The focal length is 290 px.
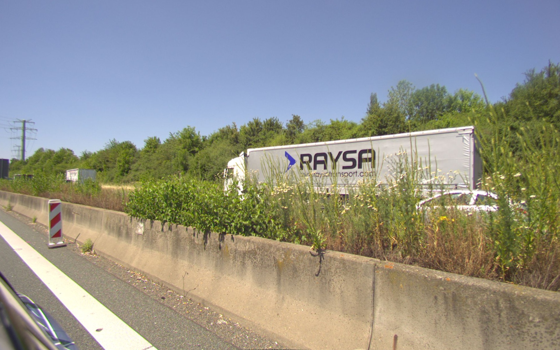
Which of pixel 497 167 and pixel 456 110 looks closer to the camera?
pixel 497 167

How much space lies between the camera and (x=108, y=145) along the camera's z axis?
242 ft

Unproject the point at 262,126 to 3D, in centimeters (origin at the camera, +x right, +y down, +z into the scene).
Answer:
(-187, -673, 4208)

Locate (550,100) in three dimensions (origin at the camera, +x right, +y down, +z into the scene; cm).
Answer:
(1954, -509, 2071)

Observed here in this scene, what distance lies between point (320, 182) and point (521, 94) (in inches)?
1093

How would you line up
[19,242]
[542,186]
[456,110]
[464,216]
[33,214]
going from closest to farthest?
[542,186], [464,216], [19,242], [33,214], [456,110]

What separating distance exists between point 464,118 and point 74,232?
95.8 ft

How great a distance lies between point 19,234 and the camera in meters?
7.99

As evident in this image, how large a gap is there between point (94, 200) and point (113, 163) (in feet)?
251

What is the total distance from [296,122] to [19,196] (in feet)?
86.8

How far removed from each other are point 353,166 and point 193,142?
1705 inches

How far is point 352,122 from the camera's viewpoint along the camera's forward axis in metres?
32.6

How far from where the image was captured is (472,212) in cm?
261

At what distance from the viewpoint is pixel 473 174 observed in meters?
2.47

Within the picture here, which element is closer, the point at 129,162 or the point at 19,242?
the point at 19,242

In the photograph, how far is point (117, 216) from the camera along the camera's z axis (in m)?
5.57

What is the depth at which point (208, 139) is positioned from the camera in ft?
201

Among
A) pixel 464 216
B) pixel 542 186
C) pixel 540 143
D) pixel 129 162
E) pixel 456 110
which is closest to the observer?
pixel 542 186

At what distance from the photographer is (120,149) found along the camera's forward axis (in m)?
72.9

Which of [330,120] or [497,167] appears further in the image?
[330,120]

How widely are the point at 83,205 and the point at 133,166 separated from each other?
57.4 m

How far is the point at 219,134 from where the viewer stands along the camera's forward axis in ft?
208

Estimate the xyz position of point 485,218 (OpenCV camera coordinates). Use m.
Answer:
(1.81, 0.37, 2.51)
